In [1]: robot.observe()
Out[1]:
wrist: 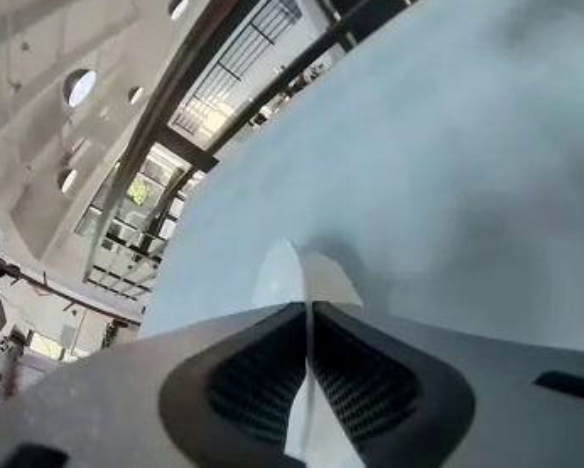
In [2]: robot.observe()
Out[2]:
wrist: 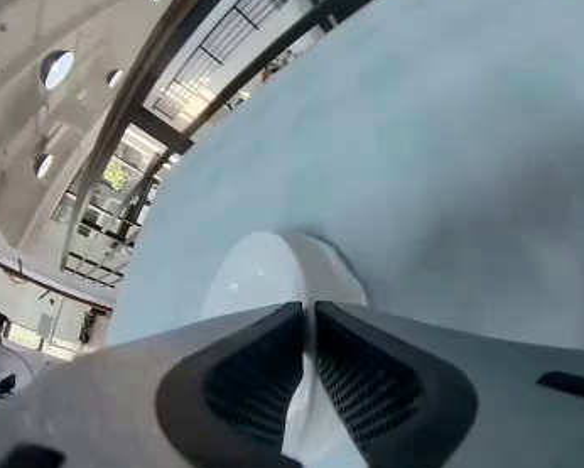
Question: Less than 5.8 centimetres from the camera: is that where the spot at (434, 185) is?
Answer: No.

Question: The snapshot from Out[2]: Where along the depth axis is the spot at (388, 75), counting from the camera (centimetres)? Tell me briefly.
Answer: Approximately 19.1 centimetres.

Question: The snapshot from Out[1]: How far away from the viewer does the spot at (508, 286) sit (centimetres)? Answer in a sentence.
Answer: The depth is 10.5 centimetres.

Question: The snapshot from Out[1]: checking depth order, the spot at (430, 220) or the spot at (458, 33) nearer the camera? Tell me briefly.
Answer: Going with the spot at (430, 220).

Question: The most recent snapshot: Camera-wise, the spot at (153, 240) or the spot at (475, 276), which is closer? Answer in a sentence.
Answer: The closer one is the spot at (475, 276).

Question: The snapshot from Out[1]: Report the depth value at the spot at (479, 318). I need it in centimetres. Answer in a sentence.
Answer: I'd estimate 11.2 centimetres.

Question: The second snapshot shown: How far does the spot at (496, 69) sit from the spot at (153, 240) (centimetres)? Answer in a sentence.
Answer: I'd say 57.0 centimetres.

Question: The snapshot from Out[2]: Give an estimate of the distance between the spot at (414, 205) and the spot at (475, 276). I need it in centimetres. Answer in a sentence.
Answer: I'd say 5.3 centimetres.

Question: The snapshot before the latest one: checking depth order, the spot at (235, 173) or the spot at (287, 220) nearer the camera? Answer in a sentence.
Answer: The spot at (287, 220) is the nearer one.

